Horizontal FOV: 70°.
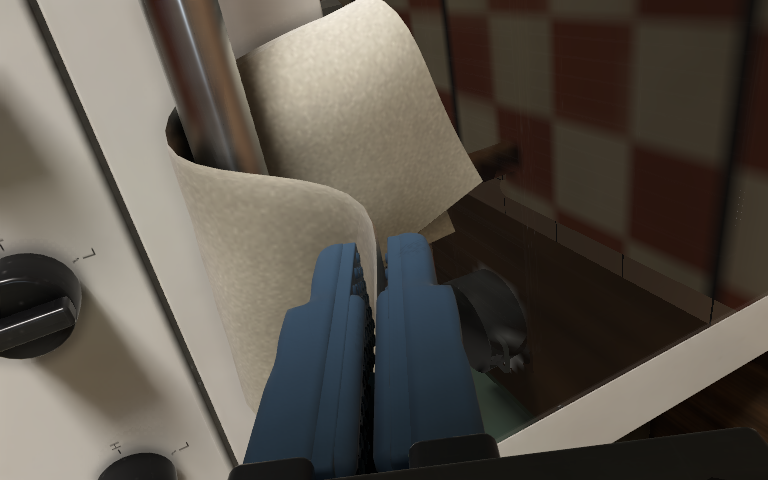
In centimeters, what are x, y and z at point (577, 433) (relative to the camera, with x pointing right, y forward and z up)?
(14.9, 42.8, -14.9)

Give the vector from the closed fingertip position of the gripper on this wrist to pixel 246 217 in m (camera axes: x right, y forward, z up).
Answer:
(-0.040, 0.013, 0.019)

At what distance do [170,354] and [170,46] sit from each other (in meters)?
0.158

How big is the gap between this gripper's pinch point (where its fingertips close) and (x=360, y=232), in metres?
0.016

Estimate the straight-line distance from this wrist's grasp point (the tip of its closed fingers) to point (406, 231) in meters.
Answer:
0.101

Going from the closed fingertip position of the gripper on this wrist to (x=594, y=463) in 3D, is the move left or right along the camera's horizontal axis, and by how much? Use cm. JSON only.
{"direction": "right", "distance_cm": 2.4}

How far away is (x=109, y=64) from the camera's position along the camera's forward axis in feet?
0.671

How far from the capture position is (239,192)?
0.529 feet

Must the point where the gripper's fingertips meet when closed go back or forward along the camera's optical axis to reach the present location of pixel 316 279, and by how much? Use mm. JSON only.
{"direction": "back", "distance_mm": 21}

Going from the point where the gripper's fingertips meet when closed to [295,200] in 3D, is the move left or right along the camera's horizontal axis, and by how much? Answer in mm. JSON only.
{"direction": "left", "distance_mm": 25}

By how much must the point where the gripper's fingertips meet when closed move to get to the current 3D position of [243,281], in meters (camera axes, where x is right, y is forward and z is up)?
(-0.045, 0.029, -0.002)

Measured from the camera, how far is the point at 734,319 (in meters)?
0.466

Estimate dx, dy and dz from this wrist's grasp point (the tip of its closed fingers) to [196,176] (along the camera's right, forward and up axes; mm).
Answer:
(-54, 9, 30)

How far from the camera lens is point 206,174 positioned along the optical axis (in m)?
0.160

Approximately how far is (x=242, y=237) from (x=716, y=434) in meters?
0.138

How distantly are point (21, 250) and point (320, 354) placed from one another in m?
0.177

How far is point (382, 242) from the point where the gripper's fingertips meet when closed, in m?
0.095

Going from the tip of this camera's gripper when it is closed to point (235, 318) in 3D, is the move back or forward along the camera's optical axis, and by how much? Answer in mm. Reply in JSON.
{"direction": "forward", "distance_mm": 41}

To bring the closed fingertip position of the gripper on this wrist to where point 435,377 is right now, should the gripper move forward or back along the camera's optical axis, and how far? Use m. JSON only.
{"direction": "back", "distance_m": 0.061}

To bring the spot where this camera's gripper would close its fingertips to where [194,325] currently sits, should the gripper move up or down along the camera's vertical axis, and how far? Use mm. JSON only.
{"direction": "down", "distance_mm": 28}
